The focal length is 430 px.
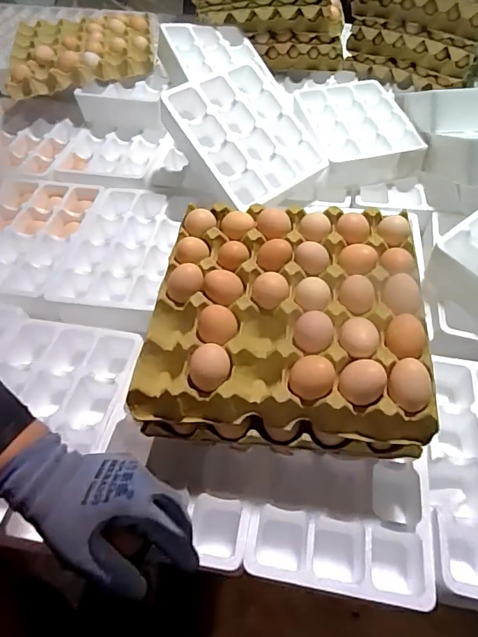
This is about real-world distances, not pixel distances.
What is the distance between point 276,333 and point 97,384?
0.863 feet

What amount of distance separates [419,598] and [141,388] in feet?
1.064

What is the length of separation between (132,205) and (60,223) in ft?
0.415

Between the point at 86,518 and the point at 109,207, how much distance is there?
1.751 ft

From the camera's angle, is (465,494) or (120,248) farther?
(120,248)

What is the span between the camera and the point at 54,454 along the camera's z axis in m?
0.436

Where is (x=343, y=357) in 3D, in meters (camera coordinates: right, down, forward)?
(0.105, 0.034, 0.440)

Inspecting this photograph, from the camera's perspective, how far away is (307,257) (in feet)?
1.643

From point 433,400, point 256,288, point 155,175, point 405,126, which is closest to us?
point 433,400

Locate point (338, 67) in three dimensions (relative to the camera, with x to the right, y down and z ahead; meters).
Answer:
(0.242, -0.617, 0.933)

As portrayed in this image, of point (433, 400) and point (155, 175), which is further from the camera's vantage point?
point (155, 175)

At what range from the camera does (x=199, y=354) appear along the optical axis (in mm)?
456

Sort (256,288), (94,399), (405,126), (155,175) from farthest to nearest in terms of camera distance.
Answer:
(155,175)
(405,126)
(94,399)
(256,288)

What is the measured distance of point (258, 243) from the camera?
0.527 metres

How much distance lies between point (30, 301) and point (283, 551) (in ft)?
1.554

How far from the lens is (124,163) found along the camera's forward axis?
2.767 feet

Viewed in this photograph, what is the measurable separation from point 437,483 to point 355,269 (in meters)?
0.274

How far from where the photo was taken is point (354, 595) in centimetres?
46.2

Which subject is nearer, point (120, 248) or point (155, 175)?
point (120, 248)

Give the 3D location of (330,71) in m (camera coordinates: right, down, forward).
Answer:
(0.222, -0.611, 0.939)

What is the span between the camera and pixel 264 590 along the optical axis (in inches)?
50.79

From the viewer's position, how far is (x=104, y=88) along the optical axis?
0.846m

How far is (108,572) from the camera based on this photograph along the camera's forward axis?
417 mm
